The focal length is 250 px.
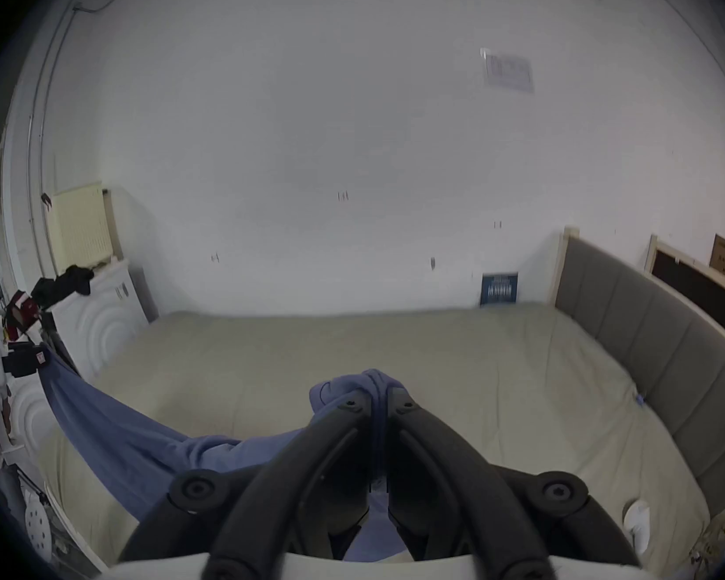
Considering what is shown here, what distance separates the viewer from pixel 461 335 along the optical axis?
0.827 m

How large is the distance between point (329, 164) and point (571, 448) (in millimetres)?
1135

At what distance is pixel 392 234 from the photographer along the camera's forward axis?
3.099ft

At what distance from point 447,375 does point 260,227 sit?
2.927ft

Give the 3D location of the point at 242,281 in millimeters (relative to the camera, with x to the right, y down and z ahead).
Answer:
(-558, -37, 1083)

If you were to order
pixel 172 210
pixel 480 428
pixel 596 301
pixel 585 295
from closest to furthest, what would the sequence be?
pixel 480 428, pixel 596 301, pixel 585 295, pixel 172 210

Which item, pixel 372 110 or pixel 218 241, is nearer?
pixel 372 110

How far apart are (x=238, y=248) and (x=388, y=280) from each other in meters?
0.673

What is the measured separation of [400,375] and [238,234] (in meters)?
0.860

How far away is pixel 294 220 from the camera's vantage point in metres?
0.948

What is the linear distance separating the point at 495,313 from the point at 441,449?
1.002 metres

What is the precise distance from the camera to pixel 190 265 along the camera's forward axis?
1.075 meters

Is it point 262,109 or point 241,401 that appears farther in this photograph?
point 262,109

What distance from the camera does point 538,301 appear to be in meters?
0.993

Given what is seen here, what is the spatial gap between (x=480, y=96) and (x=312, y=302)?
1.101m

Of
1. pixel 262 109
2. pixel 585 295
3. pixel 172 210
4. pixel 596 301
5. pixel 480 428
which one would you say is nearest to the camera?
pixel 480 428

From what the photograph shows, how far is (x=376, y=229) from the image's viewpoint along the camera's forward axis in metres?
0.941

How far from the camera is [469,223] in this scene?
0.899 meters

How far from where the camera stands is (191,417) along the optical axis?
0.554 meters

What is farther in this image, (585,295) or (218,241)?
(218,241)

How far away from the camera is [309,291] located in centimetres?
107.4

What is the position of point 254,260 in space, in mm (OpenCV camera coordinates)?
(-478, -127, 1034)

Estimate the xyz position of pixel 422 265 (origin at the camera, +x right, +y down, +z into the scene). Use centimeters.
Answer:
(24.1, -9.9, 98.9)
